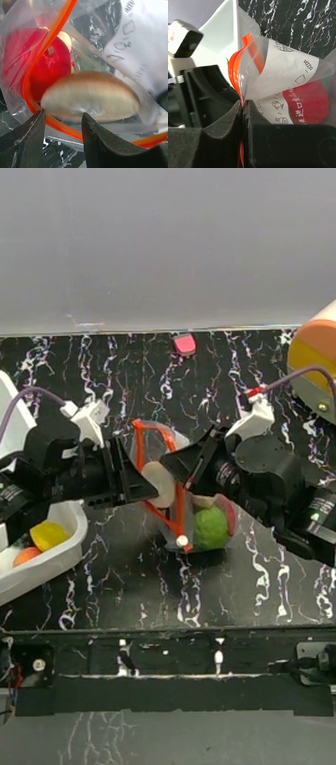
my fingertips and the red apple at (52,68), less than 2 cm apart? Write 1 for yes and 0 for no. 0
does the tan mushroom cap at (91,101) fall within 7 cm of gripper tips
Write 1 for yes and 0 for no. 1
